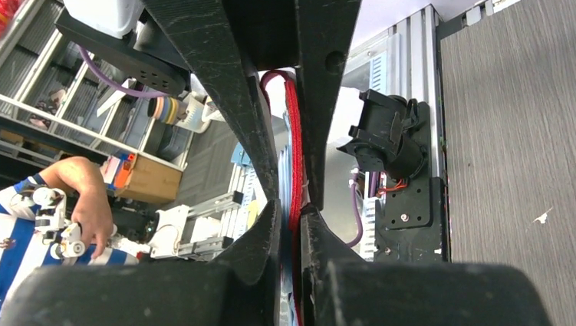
pixel (28, 96) depth value	123 inches
pixel (496, 149) depth estimate	16 inches
range to pixel (483, 87)	18 inches
farther target (pixel (140, 215), pixel (202, 66))	pixel (140, 215)
